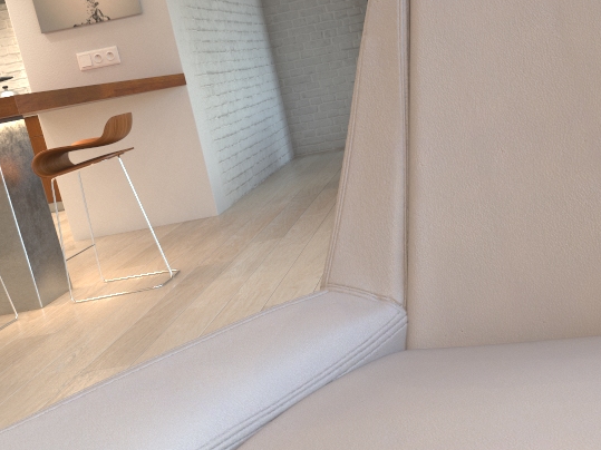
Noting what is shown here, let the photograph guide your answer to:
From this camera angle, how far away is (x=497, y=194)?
4.38ft

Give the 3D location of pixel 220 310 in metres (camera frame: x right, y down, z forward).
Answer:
(-0.30, 0.33, 3.74)

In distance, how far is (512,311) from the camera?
1322mm

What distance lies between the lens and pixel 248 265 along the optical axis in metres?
4.53

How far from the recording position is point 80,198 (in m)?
6.62

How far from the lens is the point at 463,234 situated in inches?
53.1

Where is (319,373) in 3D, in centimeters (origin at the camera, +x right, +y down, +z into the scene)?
(2, 19, 126)

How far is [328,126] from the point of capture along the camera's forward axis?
964 centimetres

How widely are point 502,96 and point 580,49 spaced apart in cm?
12

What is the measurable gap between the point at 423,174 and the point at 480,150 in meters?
0.09

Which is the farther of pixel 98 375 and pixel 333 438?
pixel 98 375

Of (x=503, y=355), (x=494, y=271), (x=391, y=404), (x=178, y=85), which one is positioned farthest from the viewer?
(x=178, y=85)

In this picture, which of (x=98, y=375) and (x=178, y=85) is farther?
(x=178, y=85)

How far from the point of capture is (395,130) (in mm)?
1408

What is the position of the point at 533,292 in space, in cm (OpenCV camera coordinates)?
(32, 9, 131)

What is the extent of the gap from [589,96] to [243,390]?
60 cm

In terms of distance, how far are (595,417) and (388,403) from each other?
0.27 metres

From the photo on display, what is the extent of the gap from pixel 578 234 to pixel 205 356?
1.70ft

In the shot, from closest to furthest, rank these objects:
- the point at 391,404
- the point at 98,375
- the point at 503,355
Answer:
the point at 391,404 → the point at 503,355 → the point at 98,375

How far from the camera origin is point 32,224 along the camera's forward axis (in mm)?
4620

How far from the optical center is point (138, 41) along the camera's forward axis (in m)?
6.38

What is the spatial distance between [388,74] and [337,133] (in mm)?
8246

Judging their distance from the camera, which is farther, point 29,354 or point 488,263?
point 29,354
